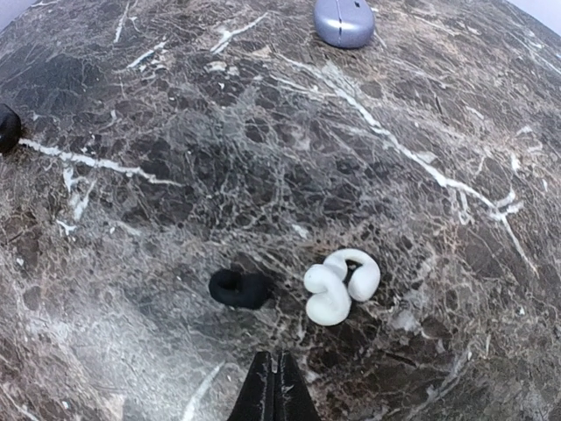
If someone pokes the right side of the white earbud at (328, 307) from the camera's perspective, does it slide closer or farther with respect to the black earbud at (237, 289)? closer
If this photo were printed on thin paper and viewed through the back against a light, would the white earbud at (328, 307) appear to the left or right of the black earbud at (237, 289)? left
